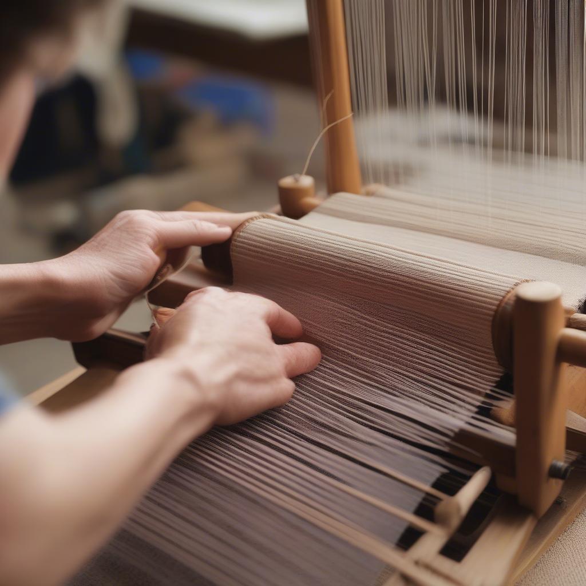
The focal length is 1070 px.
The real width of the wooden peg seen at column 538, row 392 is roughly 40 mm.
From where the picture was taken, the wooden peg seen at column 538, row 392 is about 868 mm away.
The maximum extent of the wooden peg seen at column 538, row 392 is roughly 190 mm.
